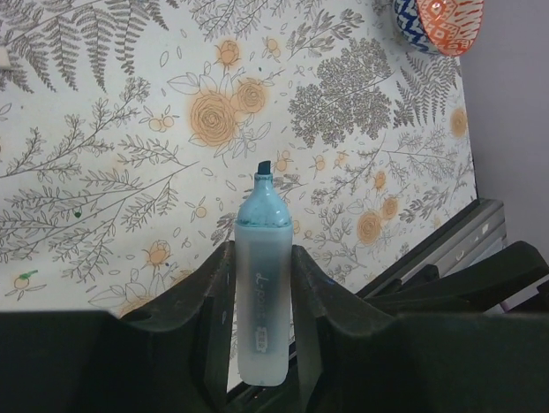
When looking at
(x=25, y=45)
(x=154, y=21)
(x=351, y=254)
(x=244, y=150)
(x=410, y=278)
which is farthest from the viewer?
(x=410, y=278)

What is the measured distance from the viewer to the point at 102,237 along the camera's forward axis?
245 millimetres

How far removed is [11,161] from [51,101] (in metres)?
0.046

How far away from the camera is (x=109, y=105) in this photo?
239 millimetres

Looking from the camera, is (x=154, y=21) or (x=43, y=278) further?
(x=154, y=21)

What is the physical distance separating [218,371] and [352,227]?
312 millimetres

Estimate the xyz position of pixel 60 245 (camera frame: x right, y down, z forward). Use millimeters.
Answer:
(-146, 27, 231)

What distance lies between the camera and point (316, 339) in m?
0.067

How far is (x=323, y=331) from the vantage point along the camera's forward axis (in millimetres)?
63

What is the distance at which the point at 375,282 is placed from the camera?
1.376 feet

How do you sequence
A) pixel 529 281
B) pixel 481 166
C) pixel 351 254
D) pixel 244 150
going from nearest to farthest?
pixel 529 281 < pixel 244 150 < pixel 351 254 < pixel 481 166

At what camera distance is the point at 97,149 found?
9.38 inches

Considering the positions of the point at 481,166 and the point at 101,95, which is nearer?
the point at 101,95

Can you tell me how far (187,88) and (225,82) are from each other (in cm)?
3.4

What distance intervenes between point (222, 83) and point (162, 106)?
0.180ft

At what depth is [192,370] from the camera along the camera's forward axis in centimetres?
6.0

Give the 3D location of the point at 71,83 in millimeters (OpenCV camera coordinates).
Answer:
(-135, -82, 226)

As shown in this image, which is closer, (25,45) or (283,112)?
(25,45)

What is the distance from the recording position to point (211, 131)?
0.283 metres

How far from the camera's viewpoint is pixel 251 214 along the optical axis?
0.134 m

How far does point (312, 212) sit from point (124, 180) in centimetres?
18.1

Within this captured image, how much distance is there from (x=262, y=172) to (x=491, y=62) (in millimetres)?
495

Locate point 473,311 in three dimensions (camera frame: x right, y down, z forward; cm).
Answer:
(11.3, 6.0, 19.7)
